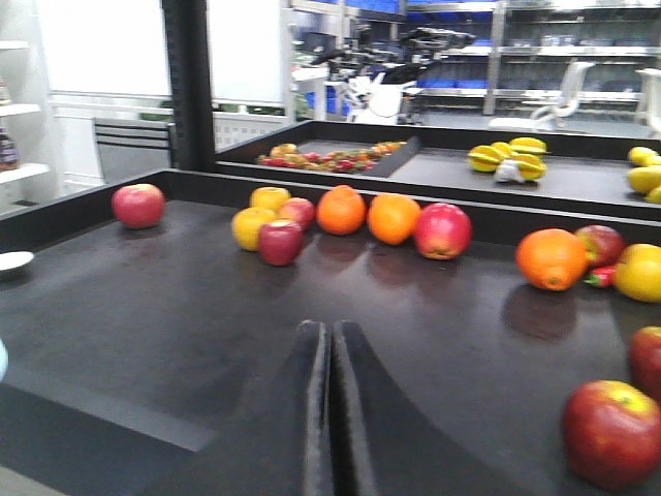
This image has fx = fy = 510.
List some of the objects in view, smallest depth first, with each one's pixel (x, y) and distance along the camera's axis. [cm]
red apple: [611, 430]; 40.3 cm
red apple: [644, 350]; 51.4 cm
yellow fruit: [637, 276]; 71.3 cm
orange fruit: [549, 258]; 74.3 cm
red chili pepper: [601, 277]; 77.0 cm
red apple: [604, 245]; 80.3 cm
red apple: [280, 242]; 83.1 cm
red apple: [442, 230]; 84.6 cm
yellow fruit: [246, 225]; 89.6 cm
orange fruit: [391, 218]; 91.2 cm
orange fruit: [341, 211]; 96.3 cm
red apple: [302, 211]; 98.4 cm
red apple: [136, 206]; 98.8 cm
yellow fruit: [643, 180]; 121.0 cm
yellow fruit: [531, 167]; 131.7 cm
yellow fruit: [482, 158]; 142.7 cm
yellow fruit: [636, 155]; 144.5 cm

